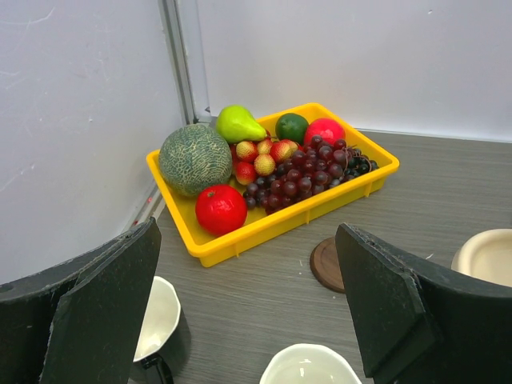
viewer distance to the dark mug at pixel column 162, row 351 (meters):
0.281
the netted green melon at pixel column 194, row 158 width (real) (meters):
0.111
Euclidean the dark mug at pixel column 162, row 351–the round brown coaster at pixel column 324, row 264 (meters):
0.241
